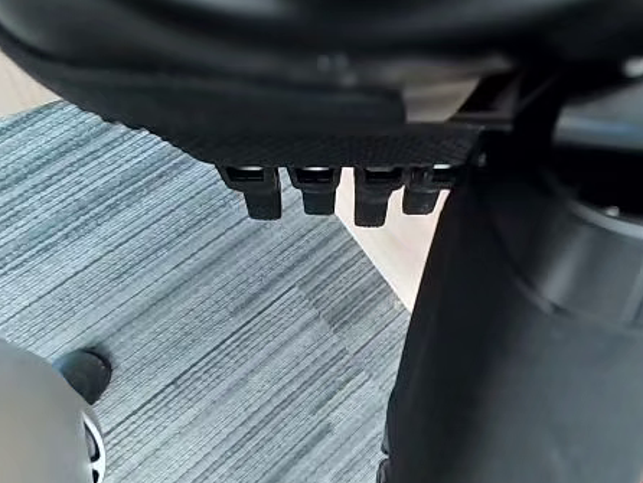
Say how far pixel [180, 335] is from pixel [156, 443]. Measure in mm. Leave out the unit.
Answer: 144
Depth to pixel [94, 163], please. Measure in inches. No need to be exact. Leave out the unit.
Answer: 24
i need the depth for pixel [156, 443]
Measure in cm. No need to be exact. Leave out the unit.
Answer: 55
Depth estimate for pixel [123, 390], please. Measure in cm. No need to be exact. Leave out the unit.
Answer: 55
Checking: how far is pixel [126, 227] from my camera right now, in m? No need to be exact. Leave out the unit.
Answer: 0.60
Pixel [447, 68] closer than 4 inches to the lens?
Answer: Yep.
